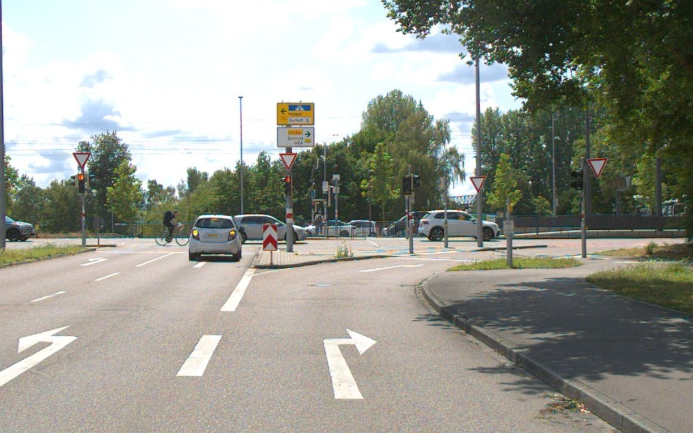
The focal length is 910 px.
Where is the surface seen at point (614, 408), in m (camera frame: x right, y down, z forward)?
(2.11, 1.45, 7.30)

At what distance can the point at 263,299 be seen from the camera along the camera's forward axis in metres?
16.8

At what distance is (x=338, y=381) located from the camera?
27.9 feet

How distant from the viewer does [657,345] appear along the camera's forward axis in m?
9.94

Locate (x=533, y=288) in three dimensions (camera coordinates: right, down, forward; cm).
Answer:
(340, 126, 1686)

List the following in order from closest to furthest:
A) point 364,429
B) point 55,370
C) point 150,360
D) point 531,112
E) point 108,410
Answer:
point 364,429 < point 108,410 < point 55,370 < point 150,360 < point 531,112

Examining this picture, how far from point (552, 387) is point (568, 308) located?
5303 millimetres

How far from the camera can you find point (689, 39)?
552 inches

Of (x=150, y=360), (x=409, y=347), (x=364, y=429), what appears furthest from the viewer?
(x=409, y=347)

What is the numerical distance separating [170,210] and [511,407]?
125ft

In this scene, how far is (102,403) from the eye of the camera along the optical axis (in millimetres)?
7351

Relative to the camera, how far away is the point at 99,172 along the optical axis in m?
40.4

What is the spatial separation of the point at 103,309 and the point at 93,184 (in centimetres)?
2719

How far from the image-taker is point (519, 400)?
7882 mm

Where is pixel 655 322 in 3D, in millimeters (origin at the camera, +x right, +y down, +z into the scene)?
(3901, 1278, 11752)

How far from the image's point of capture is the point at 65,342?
34.9 ft

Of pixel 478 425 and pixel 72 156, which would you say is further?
pixel 72 156

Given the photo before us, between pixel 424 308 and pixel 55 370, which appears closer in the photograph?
pixel 55 370

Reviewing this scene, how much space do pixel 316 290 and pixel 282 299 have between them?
207 cm

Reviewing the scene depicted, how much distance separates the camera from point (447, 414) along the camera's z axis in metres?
7.19

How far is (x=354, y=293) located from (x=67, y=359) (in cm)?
932

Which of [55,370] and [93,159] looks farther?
[93,159]

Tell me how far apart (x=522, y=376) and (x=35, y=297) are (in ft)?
34.3
